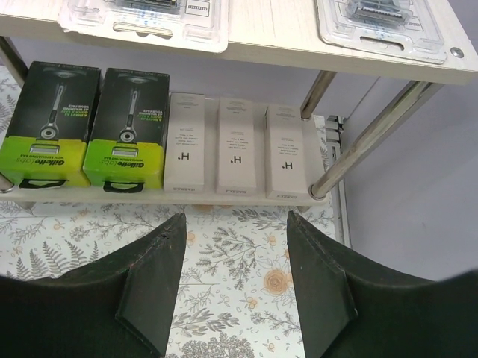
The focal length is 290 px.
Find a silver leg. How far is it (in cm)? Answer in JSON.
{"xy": [417, 92], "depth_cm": 26.7}
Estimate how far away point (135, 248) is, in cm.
9.6
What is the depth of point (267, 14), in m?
0.213
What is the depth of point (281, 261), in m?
0.492
